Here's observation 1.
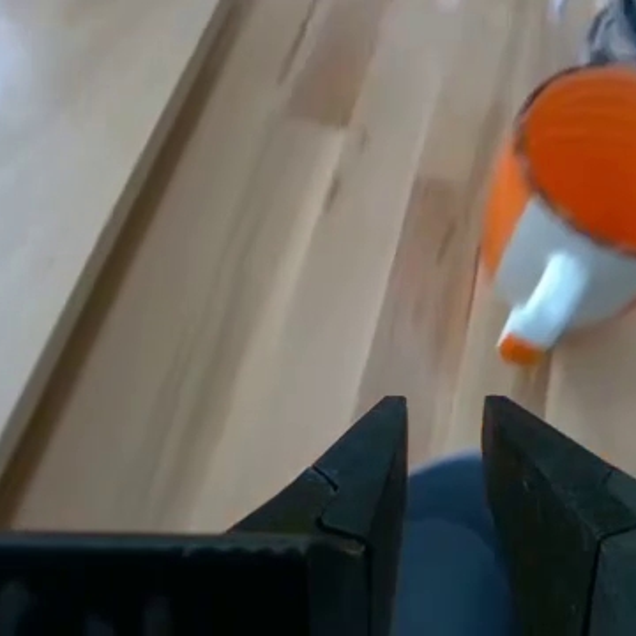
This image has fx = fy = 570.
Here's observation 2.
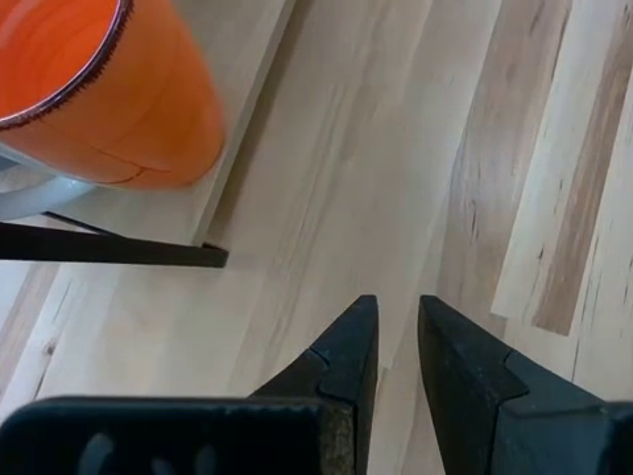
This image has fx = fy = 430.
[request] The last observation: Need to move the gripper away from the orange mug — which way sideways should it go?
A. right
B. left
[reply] A.
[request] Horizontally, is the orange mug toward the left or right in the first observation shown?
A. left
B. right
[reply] B.
